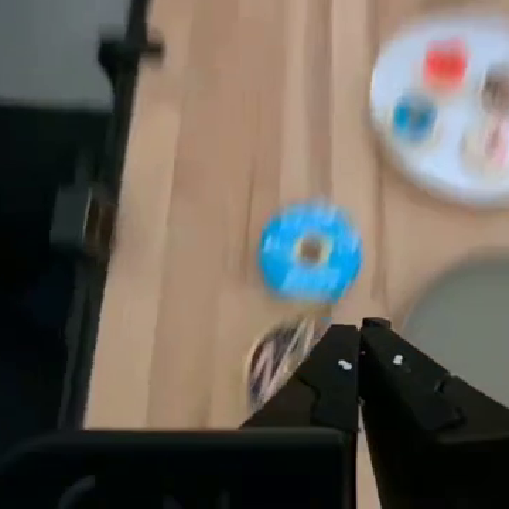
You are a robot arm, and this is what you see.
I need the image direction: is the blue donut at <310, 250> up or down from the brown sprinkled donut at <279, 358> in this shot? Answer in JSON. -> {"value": "up"}
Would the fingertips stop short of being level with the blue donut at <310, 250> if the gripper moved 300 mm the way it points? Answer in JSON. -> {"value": false}
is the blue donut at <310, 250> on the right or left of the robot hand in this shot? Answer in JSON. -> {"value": "left"}
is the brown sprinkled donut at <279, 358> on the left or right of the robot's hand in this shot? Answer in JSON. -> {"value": "left"}
